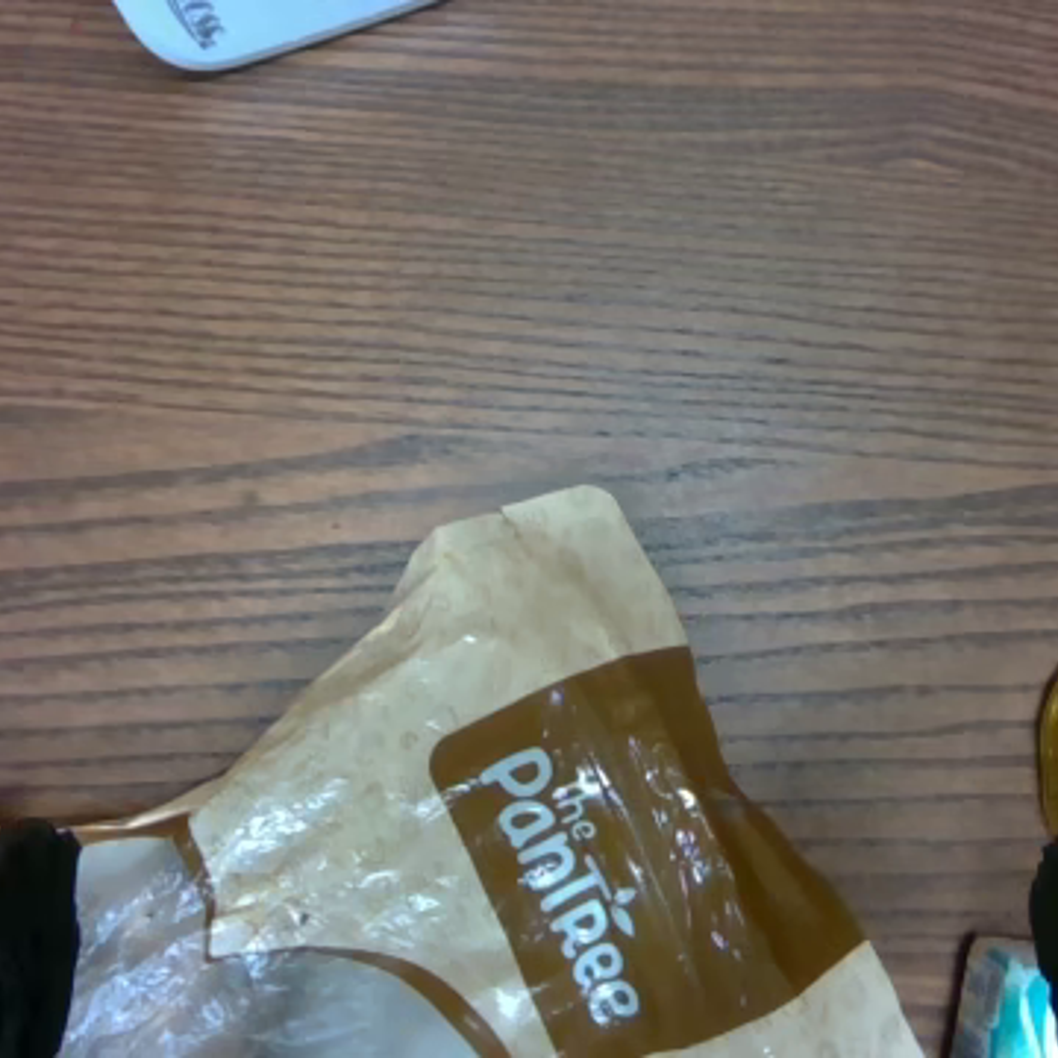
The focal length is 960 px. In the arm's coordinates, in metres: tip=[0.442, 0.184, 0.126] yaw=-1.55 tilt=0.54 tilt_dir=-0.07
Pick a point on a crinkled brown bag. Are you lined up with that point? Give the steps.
Crinkled brown bag: pixel (589, 794)
Spot straight below the gripper: (553, 757)
Error right in the image ≈ 0.007 m
Error up in the image ≈ -0.007 m
Image right, in the arm's axes = (cos(yaw), sin(yaw)) = (cos(-1.55), sin(-1.55)) = (0.021, -1.000)
Image up, in the arm's axes = (-sin(yaw), cos(yaw)) = (1.000, 0.021)
Move = error right × image right + error up × image up = 0.007 × (0.021, -1.000) + (-0.007) × (1.000, 0.021) = (-0.007, -0.007) m
New position = tip + move = (0.442, 0.184) + (-0.007, -0.007) = (0.435, 0.177) m
Length of the move = √((-0.007)² + (-0.007)²) = 0.010 m
Lined up (within 0.02 m)? 0.010 < 0.02, so yes
